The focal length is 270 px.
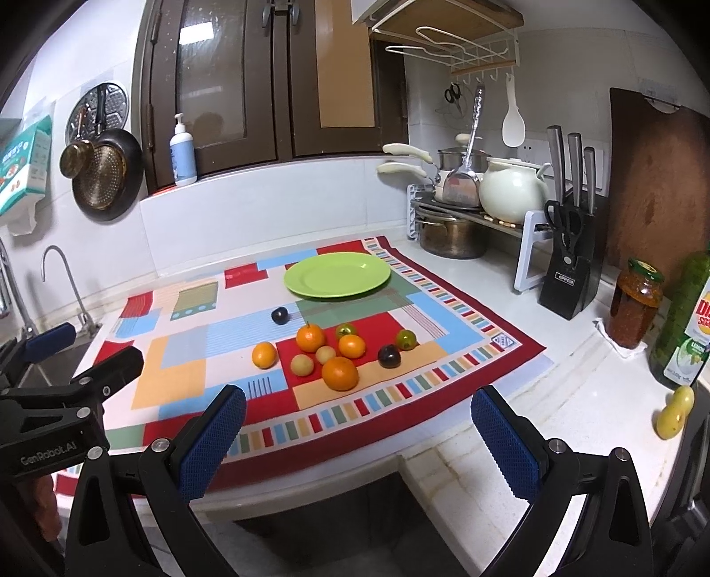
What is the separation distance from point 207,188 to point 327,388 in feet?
1.76

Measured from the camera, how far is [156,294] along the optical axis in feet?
1.79

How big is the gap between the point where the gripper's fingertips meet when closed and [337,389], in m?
0.18

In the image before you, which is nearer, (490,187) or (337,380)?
(337,380)

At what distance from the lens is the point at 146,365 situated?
342mm

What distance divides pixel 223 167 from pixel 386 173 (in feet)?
1.44

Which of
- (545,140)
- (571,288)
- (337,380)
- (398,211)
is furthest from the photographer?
(398,211)

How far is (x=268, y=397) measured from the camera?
30.2 cm

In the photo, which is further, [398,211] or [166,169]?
[398,211]

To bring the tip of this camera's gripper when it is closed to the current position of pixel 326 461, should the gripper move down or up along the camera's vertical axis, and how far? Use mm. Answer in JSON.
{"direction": "down", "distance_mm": 112}

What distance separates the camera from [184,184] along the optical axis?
1.672ft

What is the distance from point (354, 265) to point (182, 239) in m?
0.44

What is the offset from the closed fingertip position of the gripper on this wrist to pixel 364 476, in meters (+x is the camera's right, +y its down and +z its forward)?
(0.003, 0.126, 0.094)

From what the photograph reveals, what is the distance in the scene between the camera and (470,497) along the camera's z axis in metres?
0.18

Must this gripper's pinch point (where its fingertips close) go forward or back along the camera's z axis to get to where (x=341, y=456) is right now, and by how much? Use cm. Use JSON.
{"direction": "forward", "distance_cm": 10.4}

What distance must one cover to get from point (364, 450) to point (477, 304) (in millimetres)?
336

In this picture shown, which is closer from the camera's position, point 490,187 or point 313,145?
point 490,187

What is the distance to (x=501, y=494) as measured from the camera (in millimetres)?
177

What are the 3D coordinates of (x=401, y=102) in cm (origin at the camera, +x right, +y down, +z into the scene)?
(13.0, -61.9, 66.1)

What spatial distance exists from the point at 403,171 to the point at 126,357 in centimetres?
69.9

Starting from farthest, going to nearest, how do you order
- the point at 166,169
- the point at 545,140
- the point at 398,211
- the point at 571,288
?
the point at 398,211 > the point at 166,169 > the point at 545,140 > the point at 571,288

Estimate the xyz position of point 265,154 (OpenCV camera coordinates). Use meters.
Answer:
(-0.245, -0.392, 0.605)

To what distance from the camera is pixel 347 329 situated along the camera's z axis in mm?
377

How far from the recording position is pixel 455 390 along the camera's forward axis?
297mm

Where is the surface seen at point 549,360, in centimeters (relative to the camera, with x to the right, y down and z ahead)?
(27.3, 8.0, 31.9)

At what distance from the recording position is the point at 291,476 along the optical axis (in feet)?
0.70

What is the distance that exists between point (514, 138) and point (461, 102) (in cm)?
21.2
